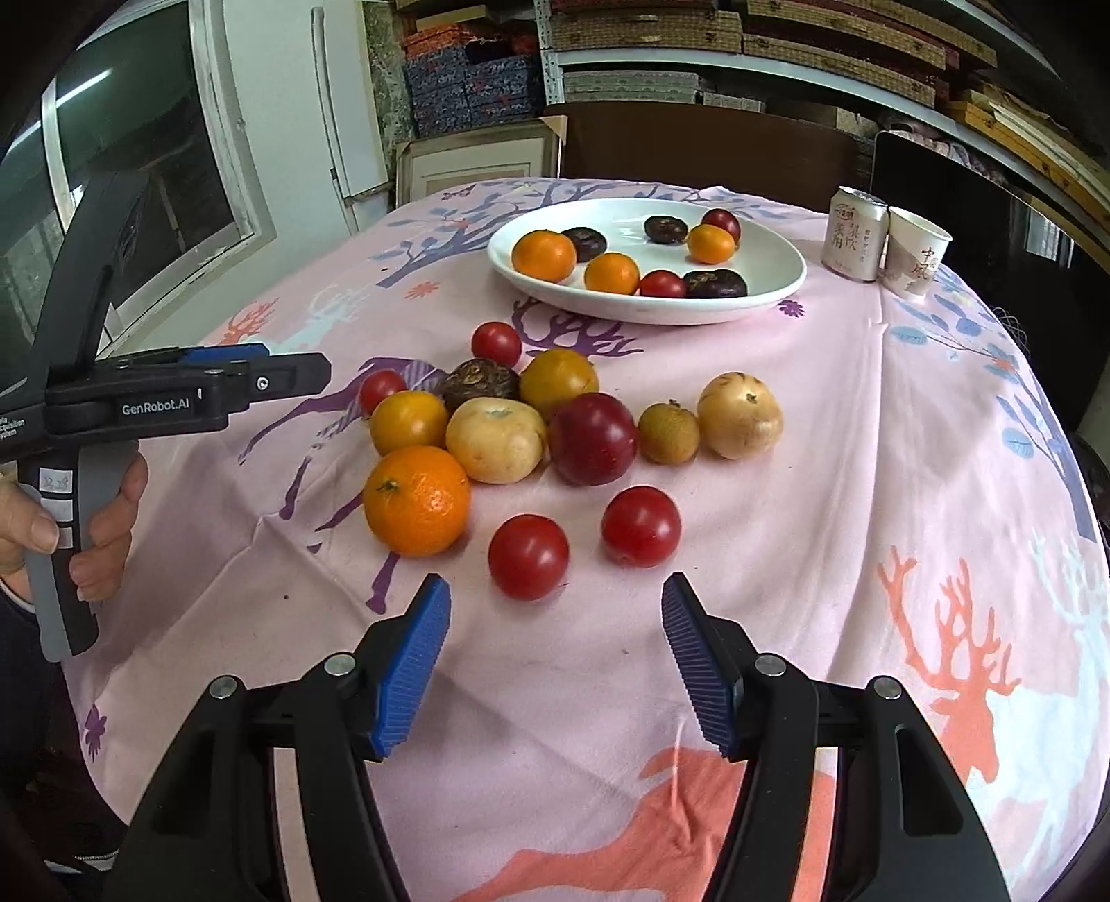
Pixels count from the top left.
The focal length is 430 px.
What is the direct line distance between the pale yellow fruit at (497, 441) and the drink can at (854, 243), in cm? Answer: About 38.9 cm.
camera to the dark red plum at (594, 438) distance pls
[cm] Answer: I'd estimate 16.8 cm.
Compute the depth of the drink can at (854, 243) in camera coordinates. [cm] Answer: That's 29.1 cm.
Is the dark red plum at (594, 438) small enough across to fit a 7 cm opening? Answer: Yes.
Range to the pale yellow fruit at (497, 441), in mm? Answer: Roughly 171 mm.
